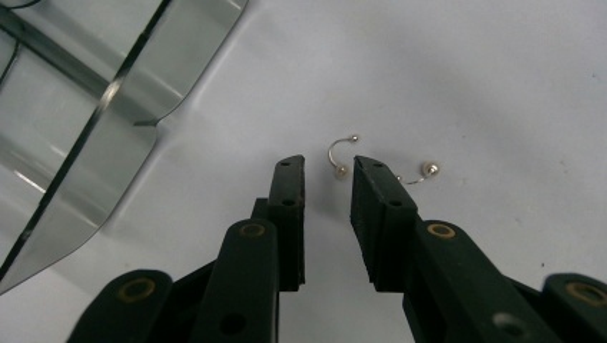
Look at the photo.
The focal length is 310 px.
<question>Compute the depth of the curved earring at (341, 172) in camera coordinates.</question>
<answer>about 119 millimetres</answer>
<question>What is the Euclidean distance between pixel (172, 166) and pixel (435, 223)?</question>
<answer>about 96 millimetres</answer>
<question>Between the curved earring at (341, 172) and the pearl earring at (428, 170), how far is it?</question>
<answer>about 33 millimetres</answer>
